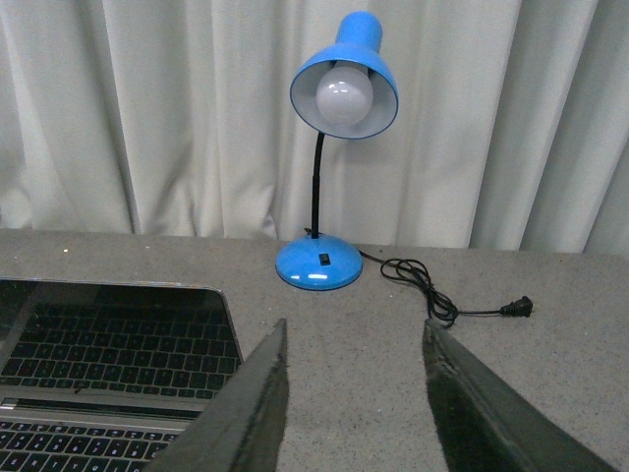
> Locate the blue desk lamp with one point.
(319,266)
